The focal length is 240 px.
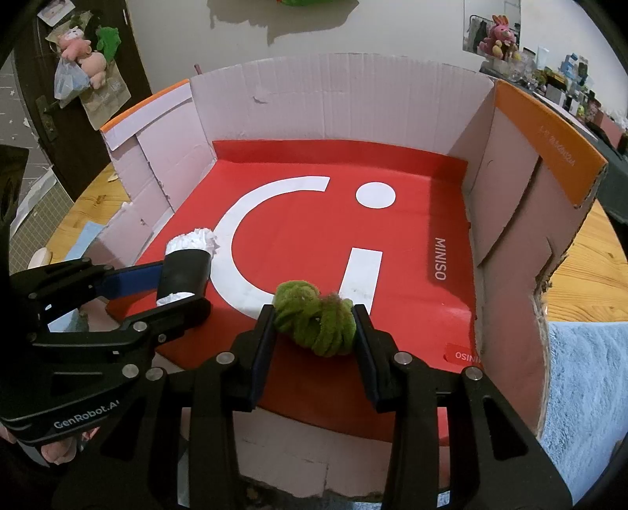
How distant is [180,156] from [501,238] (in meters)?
0.279

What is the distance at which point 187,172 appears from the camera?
220mm

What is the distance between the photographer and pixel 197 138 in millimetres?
220

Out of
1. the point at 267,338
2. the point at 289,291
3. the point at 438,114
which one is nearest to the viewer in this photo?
the point at 267,338

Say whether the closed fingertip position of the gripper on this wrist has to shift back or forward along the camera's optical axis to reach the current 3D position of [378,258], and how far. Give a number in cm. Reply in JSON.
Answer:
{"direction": "forward", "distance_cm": 2.3}

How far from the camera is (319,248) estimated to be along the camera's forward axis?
0.163 m

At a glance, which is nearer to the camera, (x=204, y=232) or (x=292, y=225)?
(x=204, y=232)

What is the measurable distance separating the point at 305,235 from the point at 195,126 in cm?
17.4

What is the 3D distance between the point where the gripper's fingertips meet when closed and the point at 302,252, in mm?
49

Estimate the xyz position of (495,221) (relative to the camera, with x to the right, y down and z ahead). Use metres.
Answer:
(0.121, -0.019, 0.126)

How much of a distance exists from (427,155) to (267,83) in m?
0.146

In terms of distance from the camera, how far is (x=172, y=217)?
0.670 feet

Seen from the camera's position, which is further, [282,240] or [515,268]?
[282,240]

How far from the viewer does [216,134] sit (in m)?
0.224

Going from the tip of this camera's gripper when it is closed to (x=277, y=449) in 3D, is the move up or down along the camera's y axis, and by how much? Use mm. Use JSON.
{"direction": "down", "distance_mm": 58}

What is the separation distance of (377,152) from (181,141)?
0.622 feet

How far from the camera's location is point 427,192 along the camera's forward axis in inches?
7.13

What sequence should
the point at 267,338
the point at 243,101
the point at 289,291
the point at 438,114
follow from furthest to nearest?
the point at 243,101 > the point at 438,114 > the point at 289,291 > the point at 267,338

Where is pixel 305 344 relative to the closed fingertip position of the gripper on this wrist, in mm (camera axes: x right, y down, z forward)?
(-4, 5, -27)

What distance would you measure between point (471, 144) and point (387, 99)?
0.250 feet

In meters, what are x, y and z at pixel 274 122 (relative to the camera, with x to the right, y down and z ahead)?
(-0.034, -0.115, 0.195)

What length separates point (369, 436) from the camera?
86 mm

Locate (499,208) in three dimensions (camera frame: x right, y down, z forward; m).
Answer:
(0.121, -0.027, 0.121)

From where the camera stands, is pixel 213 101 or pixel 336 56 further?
pixel 213 101

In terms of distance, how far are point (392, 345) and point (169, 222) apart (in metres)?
0.212

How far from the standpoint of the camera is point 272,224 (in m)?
0.182

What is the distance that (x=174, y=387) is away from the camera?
0.062 meters
